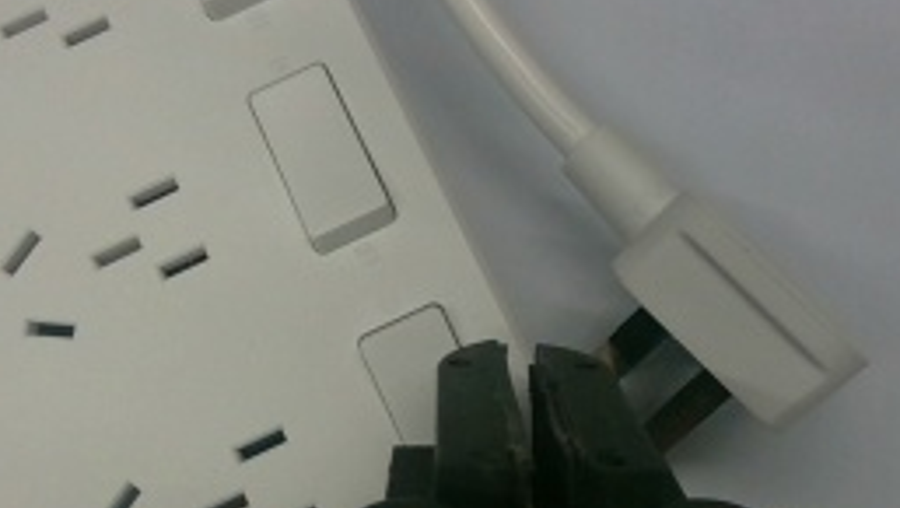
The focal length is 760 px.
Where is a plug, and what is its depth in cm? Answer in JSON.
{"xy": [723, 299], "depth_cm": 10.3}
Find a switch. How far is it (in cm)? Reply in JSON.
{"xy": [323, 162], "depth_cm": 11.8}
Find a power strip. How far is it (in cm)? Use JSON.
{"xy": [197, 306], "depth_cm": 11.7}
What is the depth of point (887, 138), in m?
0.14
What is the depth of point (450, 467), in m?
0.07
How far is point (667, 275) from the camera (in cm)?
10.6
